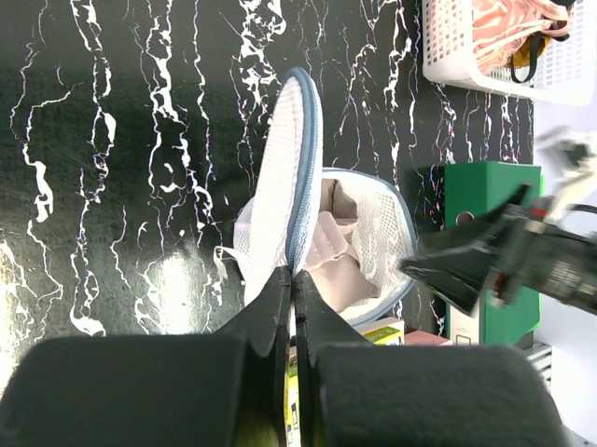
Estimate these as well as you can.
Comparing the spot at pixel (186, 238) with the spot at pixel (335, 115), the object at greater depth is the spot at pixel (335, 115).
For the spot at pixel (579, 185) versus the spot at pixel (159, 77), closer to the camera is the spot at pixel (579, 185).
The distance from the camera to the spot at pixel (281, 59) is 43.0 cm.
